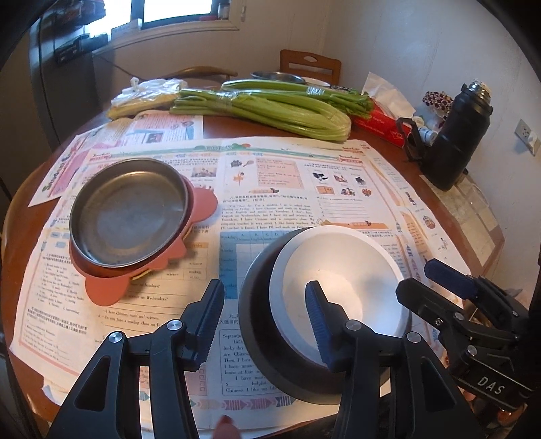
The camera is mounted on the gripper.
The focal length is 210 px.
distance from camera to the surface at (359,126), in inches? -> The depth is 18.2 inches.
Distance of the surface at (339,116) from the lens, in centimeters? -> I'd estimate 34.3 centimeters.
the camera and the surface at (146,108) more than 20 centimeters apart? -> Yes.
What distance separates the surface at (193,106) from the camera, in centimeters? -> 39.1 centimeters from the camera.
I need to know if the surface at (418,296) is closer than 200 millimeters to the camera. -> Yes.
